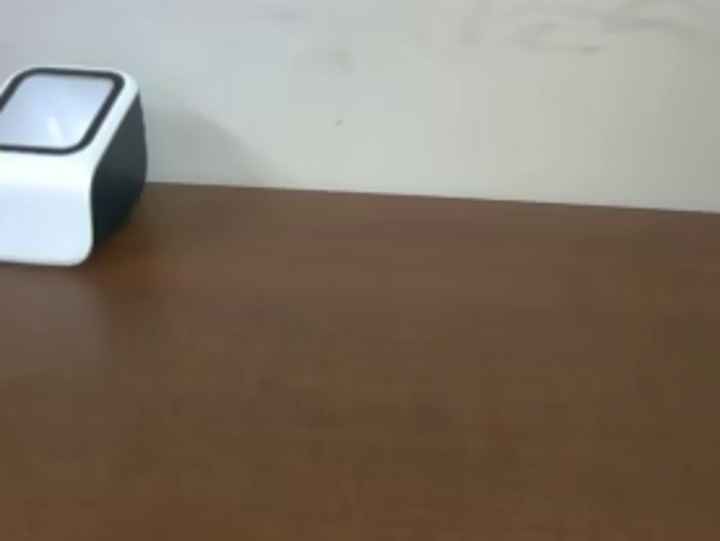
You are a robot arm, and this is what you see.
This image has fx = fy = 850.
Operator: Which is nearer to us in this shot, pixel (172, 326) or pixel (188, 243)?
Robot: pixel (172, 326)
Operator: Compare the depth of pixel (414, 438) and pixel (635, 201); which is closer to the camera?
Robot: pixel (414, 438)
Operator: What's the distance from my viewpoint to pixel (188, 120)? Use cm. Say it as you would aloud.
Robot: sixty-four centimetres
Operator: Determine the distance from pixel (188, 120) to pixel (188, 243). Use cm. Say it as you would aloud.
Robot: twelve centimetres
